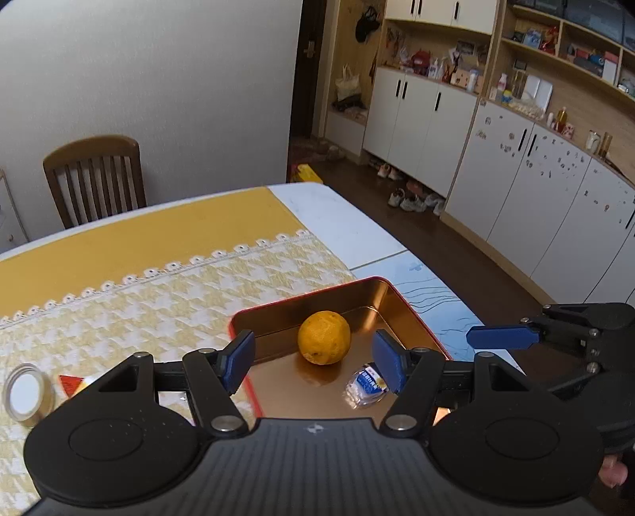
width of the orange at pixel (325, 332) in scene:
0.05 m
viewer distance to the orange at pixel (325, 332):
0.27 m
